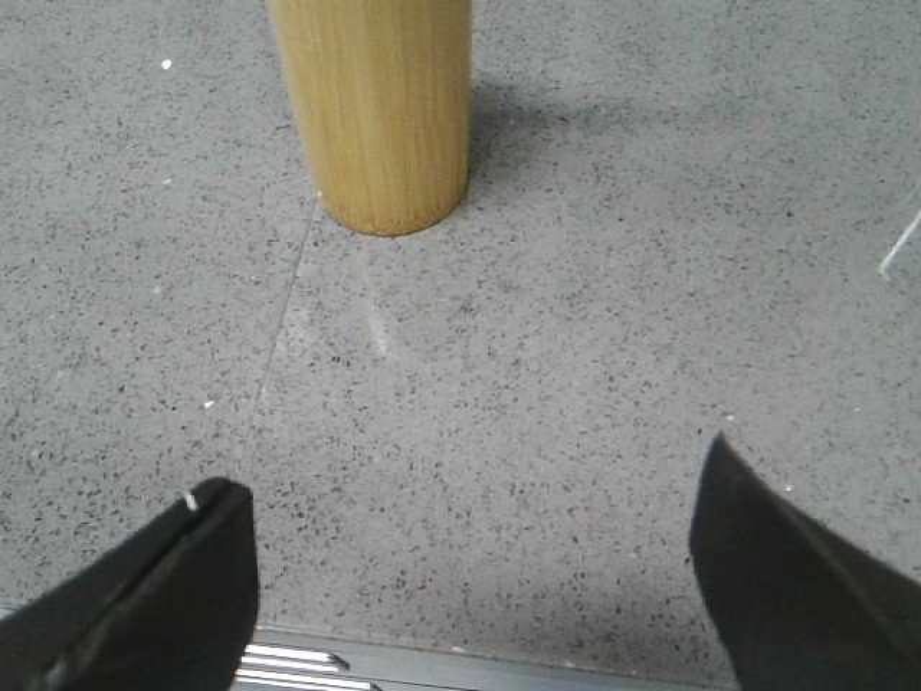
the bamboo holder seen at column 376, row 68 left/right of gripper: left
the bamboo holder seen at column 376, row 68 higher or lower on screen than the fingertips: higher
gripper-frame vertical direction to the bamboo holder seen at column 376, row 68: up
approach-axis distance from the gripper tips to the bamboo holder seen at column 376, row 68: 0.183 metres
